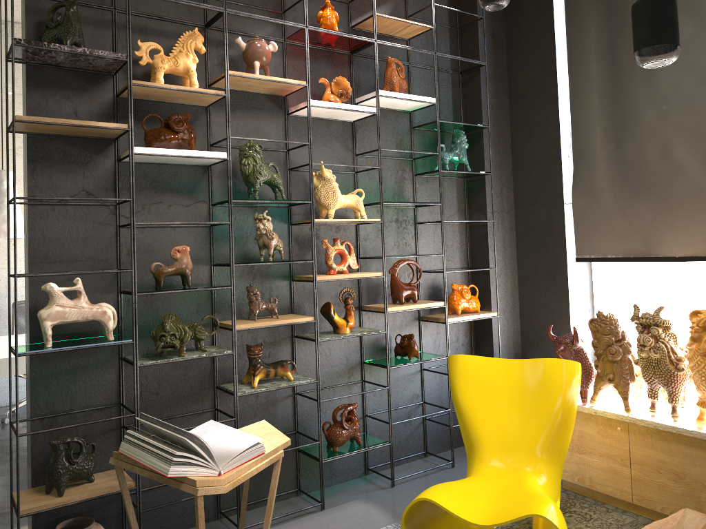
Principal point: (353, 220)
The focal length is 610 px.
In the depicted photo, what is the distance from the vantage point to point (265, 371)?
3.31 m

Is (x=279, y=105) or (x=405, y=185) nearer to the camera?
(x=279, y=105)

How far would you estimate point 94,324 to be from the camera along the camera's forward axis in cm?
302

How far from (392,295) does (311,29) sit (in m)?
1.71

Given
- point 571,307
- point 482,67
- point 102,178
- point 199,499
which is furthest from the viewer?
point 482,67

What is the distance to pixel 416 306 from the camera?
387cm

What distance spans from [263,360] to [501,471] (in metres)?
1.44

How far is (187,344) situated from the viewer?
10.8 feet

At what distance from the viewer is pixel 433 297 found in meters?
4.31

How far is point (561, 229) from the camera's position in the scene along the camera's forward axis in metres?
4.24

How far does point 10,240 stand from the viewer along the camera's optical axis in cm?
289

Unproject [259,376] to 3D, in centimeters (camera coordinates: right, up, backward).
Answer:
(-50, -84, -329)

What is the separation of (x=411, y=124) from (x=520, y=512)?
2645mm

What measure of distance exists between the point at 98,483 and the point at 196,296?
1.00 metres

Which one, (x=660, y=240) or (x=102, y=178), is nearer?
(x=102, y=178)

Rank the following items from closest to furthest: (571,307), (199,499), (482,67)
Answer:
(199,499)
(571,307)
(482,67)

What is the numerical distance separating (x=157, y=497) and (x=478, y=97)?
3.30 metres

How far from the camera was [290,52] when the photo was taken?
376 centimetres

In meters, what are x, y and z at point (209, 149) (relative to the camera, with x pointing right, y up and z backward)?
(-0.80, 0.40, -3.42)

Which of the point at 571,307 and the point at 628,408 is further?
the point at 571,307

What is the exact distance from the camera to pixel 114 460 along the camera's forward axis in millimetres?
2609

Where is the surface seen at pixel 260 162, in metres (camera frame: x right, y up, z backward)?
(-0.51, 0.32, -3.36)

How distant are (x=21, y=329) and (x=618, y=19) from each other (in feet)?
12.6
